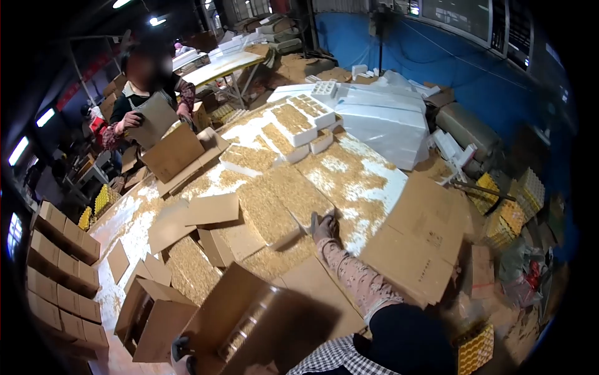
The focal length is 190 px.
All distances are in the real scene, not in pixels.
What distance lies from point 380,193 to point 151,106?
109.4cm

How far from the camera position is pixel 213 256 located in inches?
23.55

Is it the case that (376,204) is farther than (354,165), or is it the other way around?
(354,165)

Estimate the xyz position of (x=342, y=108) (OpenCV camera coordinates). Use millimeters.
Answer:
(364, -548, 1319)

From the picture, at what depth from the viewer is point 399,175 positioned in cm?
76.4

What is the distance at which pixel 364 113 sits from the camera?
48.69 inches

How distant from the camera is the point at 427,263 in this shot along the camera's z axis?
0.46 meters

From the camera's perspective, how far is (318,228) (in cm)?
56.3

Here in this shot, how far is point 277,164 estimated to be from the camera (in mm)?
803

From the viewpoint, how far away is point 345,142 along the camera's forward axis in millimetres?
929

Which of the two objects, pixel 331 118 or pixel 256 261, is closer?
pixel 256 261

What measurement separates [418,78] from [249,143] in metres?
2.70

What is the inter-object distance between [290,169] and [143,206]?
930 mm

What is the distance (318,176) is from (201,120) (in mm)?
1608

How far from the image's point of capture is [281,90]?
5.998ft

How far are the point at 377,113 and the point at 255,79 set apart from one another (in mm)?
3127

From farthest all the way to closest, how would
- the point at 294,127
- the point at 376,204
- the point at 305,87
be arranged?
the point at 305,87 → the point at 294,127 → the point at 376,204

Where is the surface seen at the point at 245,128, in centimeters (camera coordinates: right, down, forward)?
(-29.9, -33.0, 113.8)

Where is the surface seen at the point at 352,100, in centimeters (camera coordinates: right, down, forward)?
(47.8, -65.7, 139.9)

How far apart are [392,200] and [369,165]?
19.8 centimetres

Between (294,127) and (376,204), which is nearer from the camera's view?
(376,204)

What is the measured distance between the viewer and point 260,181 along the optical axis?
750 millimetres

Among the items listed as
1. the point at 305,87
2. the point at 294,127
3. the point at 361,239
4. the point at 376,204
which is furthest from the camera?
the point at 305,87
